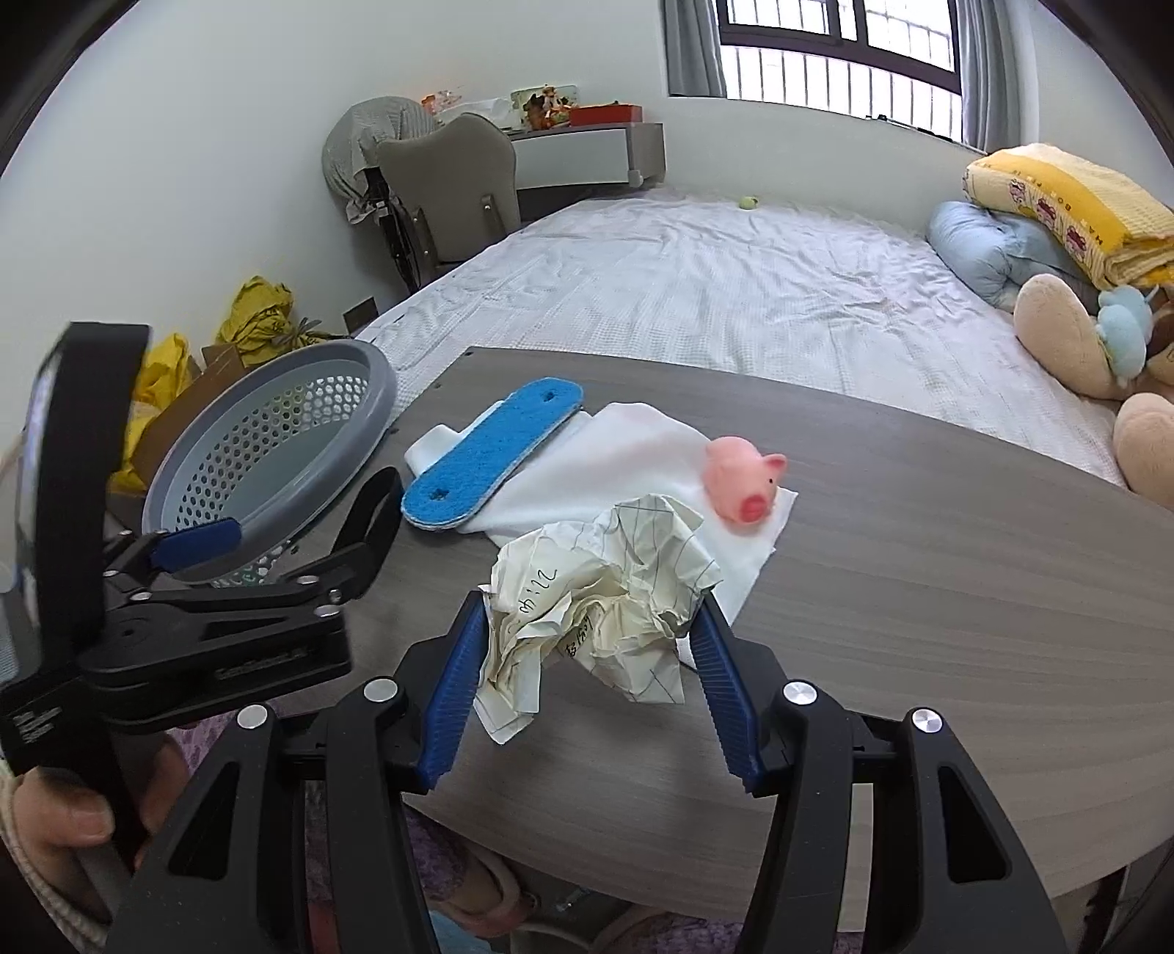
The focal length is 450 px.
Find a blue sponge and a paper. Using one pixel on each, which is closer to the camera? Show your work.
Blue sponge: pixel (454, 488), depth ≈ 23.4 cm
Paper: pixel (605, 594), depth ≈ 11.6 cm
Compare the depths: 11.6 < 23.4
Closer to the camera: paper
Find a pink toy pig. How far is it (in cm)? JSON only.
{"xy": [739, 478], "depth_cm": 19.7}
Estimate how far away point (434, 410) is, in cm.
31.4
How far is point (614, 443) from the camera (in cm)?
23.5
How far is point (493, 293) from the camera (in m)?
0.699
